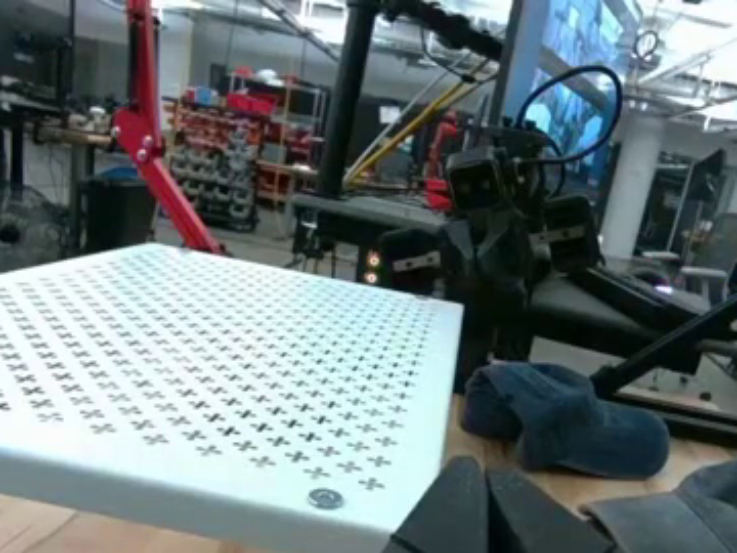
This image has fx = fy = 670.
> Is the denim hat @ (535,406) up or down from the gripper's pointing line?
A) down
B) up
A)
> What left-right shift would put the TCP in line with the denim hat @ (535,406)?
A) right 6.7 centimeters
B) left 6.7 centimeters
A)
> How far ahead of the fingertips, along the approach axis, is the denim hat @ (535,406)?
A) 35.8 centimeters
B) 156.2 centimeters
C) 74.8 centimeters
A)
